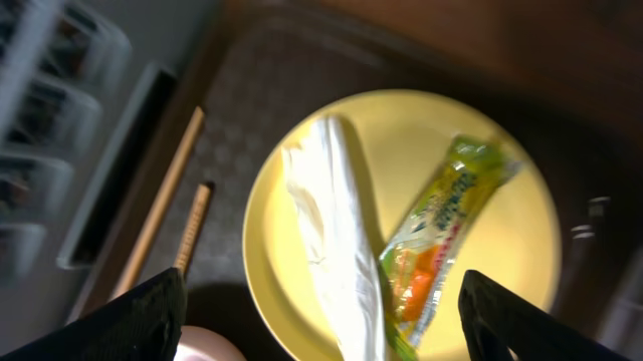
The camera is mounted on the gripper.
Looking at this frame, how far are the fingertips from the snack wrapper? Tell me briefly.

About 145 millimetres.

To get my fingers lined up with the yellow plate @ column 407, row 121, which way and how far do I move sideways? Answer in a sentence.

It comes to 56 millimetres to the right.

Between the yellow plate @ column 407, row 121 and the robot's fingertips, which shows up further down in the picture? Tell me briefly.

The robot's fingertips are further down in the picture.

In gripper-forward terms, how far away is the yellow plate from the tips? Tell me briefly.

About 134 millimetres along the axis.

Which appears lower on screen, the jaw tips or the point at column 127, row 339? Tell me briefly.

In the photo, the point at column 127, row 339 appears lower than the jaw tips.

